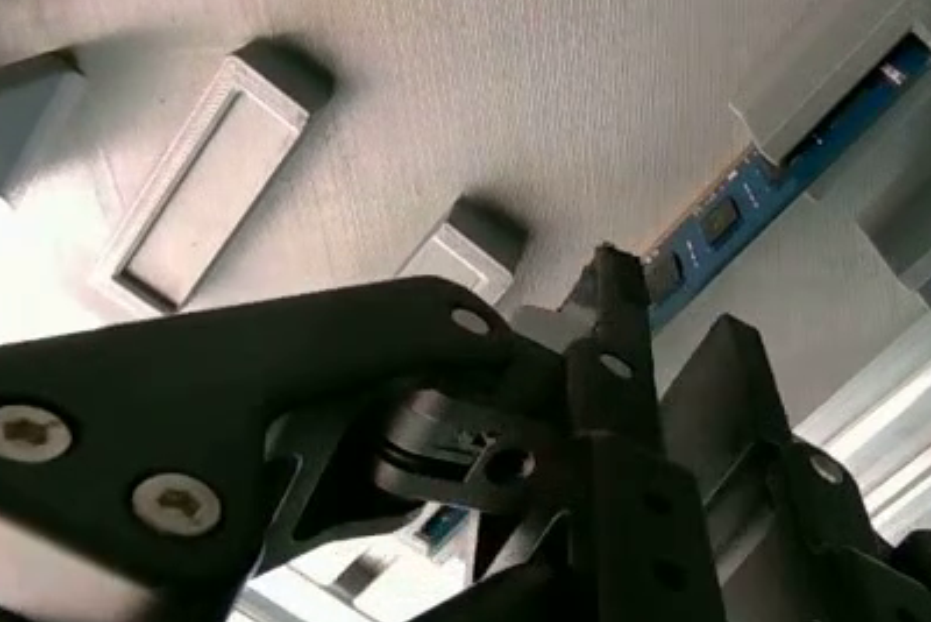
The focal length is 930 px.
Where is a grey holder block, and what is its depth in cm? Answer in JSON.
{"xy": [250, 119], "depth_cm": 16.8}
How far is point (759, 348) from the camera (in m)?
0.151
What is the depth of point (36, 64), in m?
0.166
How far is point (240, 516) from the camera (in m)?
0.077
